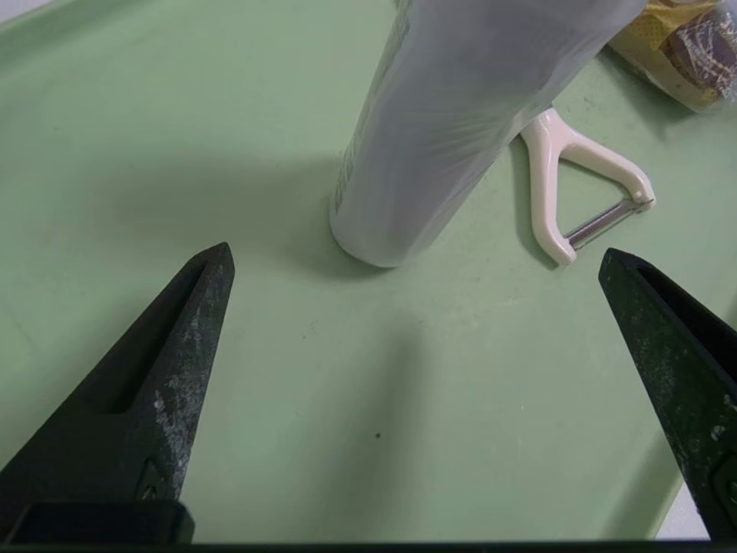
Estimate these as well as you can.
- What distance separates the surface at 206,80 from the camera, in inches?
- approx. 7.5 inches
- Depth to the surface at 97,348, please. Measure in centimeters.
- approx. 15.0 centimeters
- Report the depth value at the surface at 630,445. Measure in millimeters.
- approx. 178 millimeters
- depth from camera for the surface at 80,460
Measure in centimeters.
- approx. 6.6 centimeters
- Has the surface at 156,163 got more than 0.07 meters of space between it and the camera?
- yep
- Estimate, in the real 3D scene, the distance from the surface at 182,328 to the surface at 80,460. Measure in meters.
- approx. 0.029 meters
